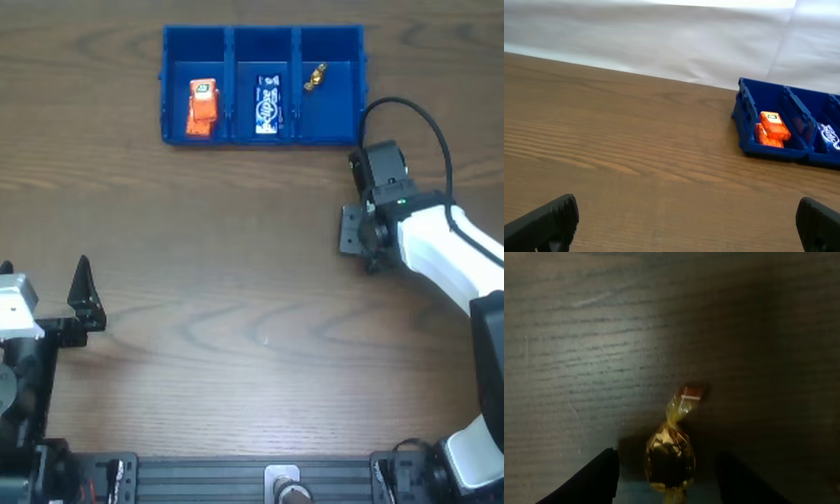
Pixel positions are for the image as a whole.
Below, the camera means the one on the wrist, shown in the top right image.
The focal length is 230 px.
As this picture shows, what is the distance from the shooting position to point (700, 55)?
559mm

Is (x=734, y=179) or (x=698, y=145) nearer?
(x=734, y=179)

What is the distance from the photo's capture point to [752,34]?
0.521 meters

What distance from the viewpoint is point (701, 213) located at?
0.908 feet

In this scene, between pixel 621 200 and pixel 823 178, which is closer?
pixel 621 200

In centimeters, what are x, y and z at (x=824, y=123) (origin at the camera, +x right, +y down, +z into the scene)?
(31.7, -0.5, 45.5)

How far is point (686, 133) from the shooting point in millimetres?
413

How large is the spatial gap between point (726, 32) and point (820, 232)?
1.728 feet

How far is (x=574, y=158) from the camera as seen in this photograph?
1.074 feet

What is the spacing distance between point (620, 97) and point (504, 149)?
227mm

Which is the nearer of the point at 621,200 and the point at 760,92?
the point at 621,200

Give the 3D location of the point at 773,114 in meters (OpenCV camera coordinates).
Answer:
(0.185, -0.021, 0.402)

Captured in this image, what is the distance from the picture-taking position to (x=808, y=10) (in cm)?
48.5

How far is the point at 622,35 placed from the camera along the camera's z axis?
555mm

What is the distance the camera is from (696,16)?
1.690 ft

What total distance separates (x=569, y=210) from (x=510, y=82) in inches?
19.31

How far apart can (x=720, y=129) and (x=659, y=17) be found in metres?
0.298
